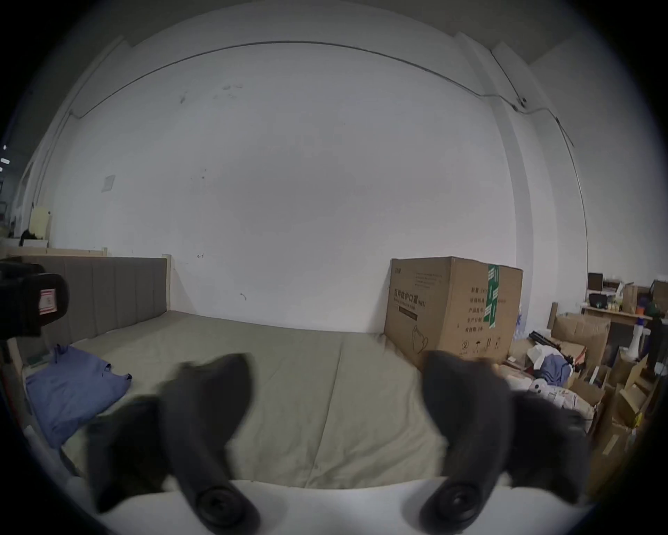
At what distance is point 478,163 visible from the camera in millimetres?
1306

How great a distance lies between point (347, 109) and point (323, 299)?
142.5cm

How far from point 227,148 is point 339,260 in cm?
115.0

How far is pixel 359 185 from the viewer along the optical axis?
1233mm

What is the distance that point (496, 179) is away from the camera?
52.16 inches

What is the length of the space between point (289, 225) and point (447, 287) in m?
0.943

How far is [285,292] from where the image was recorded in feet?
3.927

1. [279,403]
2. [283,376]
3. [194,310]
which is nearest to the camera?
[279,403]

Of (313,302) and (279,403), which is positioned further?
(313,302)

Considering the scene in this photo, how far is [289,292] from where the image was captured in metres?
1.200

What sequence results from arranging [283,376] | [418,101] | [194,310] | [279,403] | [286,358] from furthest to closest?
[418,101]
[194,310]
[286,358]
[283,376]
[279,403]

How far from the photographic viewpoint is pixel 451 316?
666mm

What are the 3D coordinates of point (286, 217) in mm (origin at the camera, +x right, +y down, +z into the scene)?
(-293, -316, 1191)

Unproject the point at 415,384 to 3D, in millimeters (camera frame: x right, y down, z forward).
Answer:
(308, 436, 620)

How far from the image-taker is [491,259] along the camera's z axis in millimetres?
1354

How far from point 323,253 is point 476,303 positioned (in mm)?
885

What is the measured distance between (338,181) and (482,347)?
4.092 feet

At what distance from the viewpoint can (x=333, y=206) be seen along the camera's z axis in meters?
1.220

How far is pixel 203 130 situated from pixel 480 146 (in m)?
2.431

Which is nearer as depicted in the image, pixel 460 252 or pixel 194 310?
pixel 194 310

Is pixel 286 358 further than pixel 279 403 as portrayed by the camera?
Yes

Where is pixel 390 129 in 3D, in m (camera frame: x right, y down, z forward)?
(0.435, -1.057, 1.242)

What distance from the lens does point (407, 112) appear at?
1.250 m
